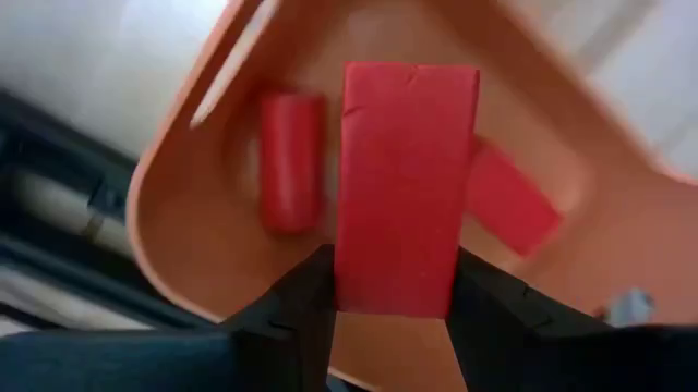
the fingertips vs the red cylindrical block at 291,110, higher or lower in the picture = lower
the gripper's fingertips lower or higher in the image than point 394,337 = higher
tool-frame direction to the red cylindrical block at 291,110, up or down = up
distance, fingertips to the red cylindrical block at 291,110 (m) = 0.075
